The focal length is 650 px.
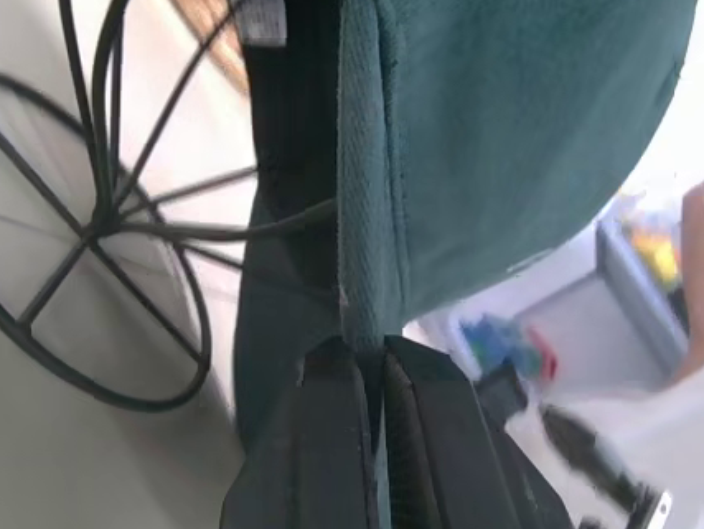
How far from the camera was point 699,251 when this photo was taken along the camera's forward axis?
87.5 centimetres

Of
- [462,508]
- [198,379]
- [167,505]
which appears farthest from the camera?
[198,379]

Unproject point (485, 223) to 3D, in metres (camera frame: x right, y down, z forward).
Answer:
(0.029, -0.009, 0.147)

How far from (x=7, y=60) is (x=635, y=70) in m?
0.197

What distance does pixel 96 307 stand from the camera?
0.640 ft

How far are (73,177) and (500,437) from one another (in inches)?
7.55

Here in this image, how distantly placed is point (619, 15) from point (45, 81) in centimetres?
19.6

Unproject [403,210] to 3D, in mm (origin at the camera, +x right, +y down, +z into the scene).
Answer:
(9, -9, 116)

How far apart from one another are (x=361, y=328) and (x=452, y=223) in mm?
50

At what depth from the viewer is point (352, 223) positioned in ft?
0.305

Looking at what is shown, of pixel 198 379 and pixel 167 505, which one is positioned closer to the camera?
pixel 167 505

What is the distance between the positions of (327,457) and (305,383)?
14 mm

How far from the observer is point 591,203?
0.592 ft

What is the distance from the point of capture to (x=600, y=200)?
0.183 m

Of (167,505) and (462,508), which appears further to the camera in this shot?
(167,505)

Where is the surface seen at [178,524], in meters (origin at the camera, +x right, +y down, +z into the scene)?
(-0.049, 0.073, 0.175)

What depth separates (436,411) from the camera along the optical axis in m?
0.074

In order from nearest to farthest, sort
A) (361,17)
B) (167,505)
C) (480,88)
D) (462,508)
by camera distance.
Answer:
(462,508), (361,17), (480,88), (167,505)

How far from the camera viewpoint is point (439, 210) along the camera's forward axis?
130mm

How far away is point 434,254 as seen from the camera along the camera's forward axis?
5.47 inches

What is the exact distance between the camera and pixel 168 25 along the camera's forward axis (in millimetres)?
422

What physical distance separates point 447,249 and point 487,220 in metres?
0.012

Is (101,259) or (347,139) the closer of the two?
(347,139)
